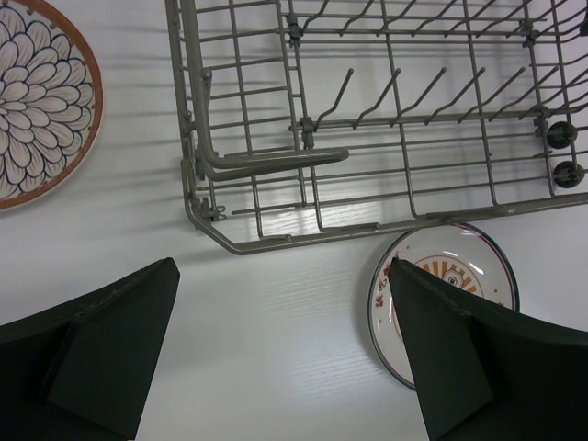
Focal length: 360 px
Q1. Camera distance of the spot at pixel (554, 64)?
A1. 45.9 centimeters.

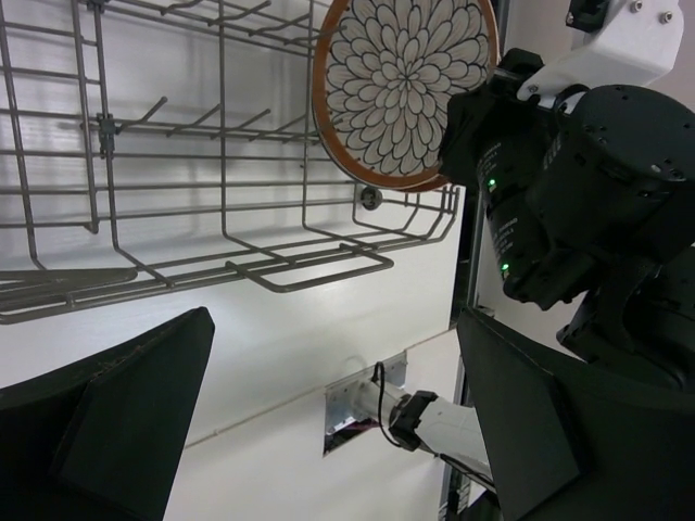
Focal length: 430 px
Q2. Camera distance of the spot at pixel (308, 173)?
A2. 54.5 centimeters.

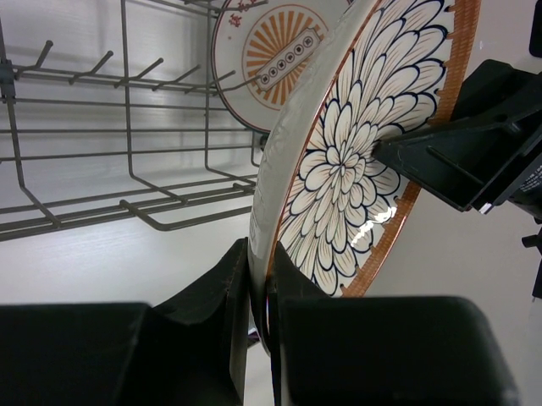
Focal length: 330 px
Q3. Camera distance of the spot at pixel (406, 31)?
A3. 17.3 centimeters.

